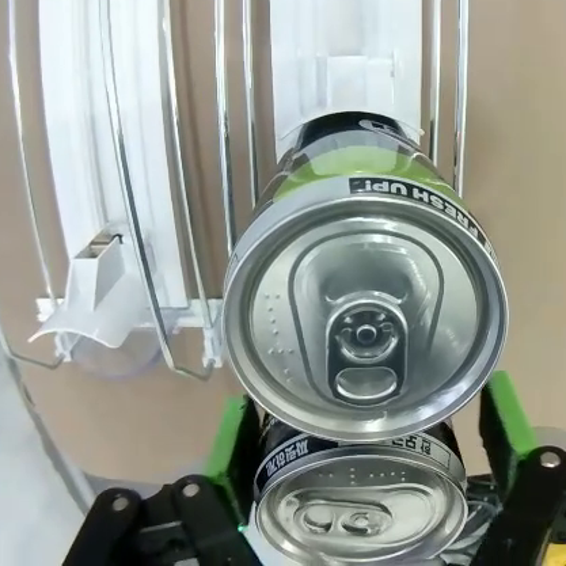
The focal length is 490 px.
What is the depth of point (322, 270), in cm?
8.8
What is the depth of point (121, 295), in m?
0.212
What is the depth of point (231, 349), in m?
0.093
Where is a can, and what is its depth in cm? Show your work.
Location: (365, 315)
Endpoints: (251, 223), (498, 357)
Apparent size = sqrt((498 - 251)**2 + (357 - 223)**2) = 281 px
Actual size ~ 5.4 cm
Distance = focal length * actual size / apparent size = 490 * 5.4 / 281 = 9.4 cm
